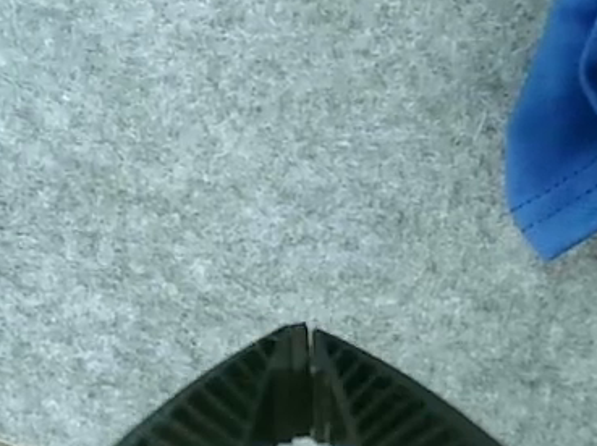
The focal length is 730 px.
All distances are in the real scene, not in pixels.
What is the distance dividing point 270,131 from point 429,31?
52 mm

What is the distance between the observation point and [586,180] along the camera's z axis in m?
0.177

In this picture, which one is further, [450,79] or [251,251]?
[251,251]

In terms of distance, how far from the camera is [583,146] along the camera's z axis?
173 millimetres

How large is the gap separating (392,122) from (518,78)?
0.035 metres

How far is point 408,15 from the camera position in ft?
0.619

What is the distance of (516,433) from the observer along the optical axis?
0.210 meters

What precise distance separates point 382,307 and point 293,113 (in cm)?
6.1

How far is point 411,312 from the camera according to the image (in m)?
0.209

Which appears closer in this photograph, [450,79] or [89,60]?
[450,79]

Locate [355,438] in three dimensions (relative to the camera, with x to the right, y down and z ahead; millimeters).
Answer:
(8, 30, 101)

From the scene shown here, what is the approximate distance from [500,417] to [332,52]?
115 millimetres

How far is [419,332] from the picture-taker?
209 mm

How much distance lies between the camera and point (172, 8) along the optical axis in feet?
0.671

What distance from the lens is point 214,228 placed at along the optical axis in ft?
0.714

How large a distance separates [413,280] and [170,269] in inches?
2.91

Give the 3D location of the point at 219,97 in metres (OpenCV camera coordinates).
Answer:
(-0.022, -0.035, 0.207)

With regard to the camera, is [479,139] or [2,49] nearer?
[479,139]

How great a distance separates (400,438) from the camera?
3.95 inches

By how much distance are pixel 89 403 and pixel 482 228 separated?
13.9cm

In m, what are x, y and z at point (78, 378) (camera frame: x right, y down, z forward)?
(-0.071, 0.050, 0.243)
